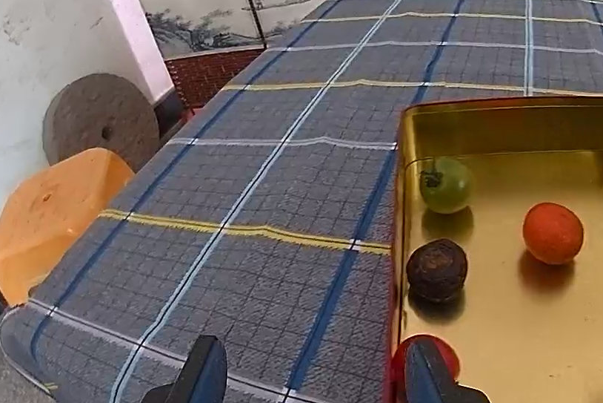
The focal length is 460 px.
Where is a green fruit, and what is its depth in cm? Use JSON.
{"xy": [447, 185], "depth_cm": 26.8}
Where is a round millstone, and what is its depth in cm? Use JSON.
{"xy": [101, 124], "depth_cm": 147.4}
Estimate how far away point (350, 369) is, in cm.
22.7
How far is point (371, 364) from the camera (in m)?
0.227
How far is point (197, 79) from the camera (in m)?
1.705
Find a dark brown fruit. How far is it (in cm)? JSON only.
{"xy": [435, 270], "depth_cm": 23.2}
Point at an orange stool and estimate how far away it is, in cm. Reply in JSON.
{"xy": [52, 224], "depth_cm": 71.4}
